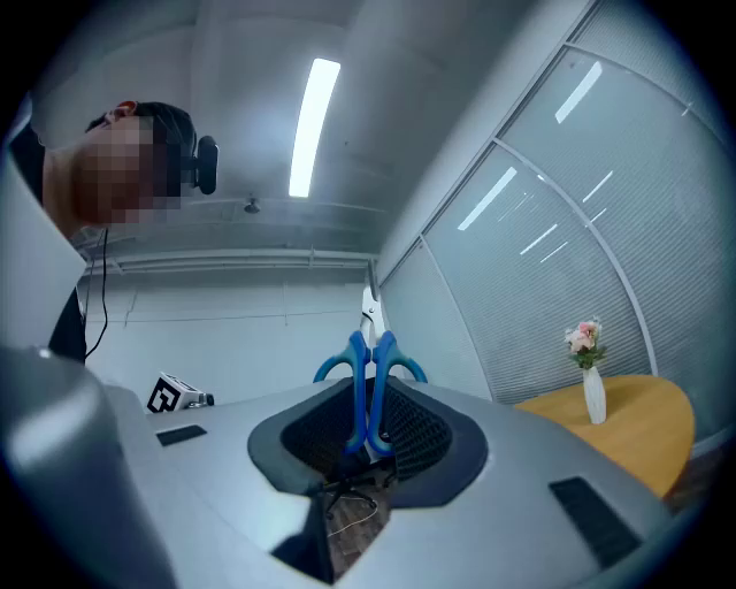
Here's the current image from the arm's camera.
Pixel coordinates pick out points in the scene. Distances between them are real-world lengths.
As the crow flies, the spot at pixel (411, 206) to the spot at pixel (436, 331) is 1.40 m.
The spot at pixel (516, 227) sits 0.90 m from the camera.
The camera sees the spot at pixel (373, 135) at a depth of 1.71 m.
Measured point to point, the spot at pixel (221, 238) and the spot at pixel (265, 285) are 1.09 m apart.
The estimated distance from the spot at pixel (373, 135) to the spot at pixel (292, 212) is 1.50 m.
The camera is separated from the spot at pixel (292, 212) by 2.26 m.
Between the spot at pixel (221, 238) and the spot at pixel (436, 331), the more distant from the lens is the spot at pixel (221, 238).
